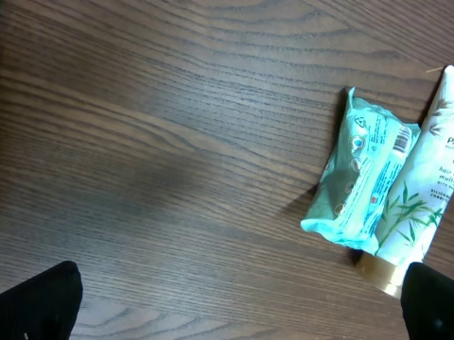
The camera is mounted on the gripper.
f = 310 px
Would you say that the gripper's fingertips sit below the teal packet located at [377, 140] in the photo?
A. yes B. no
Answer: A
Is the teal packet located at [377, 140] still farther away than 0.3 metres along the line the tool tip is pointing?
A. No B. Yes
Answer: A
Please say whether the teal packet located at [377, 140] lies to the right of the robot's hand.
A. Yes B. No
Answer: A
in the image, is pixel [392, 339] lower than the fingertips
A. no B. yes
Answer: B
